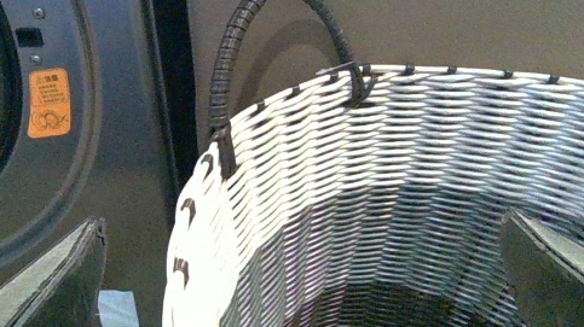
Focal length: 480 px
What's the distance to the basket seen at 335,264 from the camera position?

477 mm.

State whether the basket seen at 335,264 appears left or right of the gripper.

Right.

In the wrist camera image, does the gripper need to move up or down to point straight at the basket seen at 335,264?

Down.

